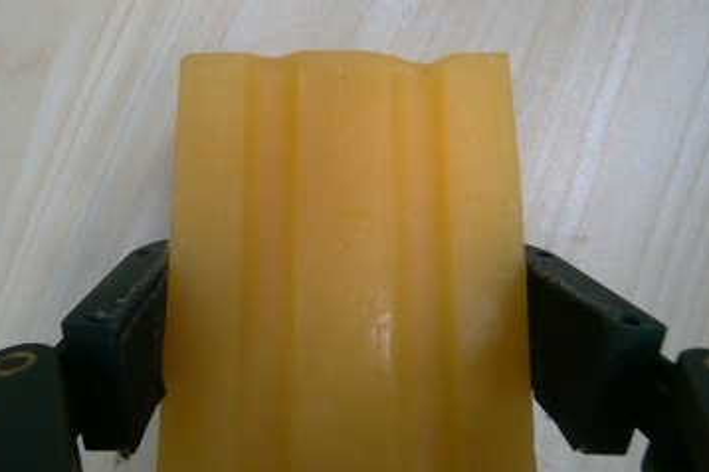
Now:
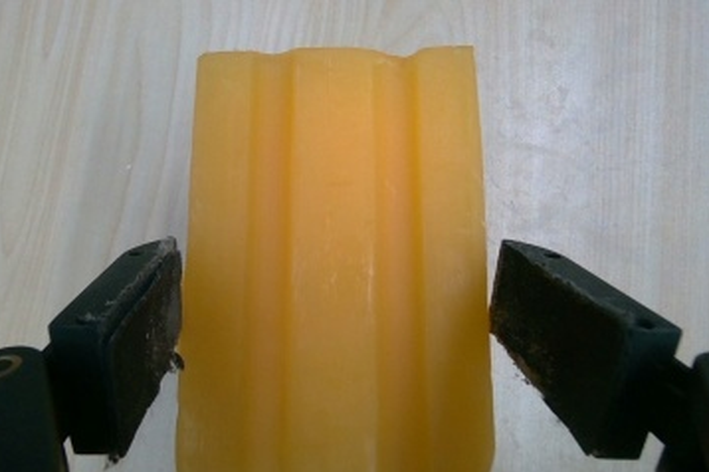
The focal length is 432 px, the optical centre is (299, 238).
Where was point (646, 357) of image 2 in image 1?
on the gripper
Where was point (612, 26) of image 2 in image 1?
out of view
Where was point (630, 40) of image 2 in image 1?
out of view
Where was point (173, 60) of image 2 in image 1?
out of view
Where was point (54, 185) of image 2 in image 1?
out of view
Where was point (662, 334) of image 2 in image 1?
on the gripper
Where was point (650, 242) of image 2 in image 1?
out of view
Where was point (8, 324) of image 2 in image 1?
out of view
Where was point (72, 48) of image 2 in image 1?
out of view
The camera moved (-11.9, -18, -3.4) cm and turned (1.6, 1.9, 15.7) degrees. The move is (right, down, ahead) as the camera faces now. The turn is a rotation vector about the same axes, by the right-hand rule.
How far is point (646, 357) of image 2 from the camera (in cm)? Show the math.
Match in image 1: it moves with the camera, so can't triangulate
Estimated depth ≈ 6.3 cm
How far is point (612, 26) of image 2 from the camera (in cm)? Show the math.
Match in image 1: out of view, so can't triangulate
Estimated depth ≈ 19.0 cm
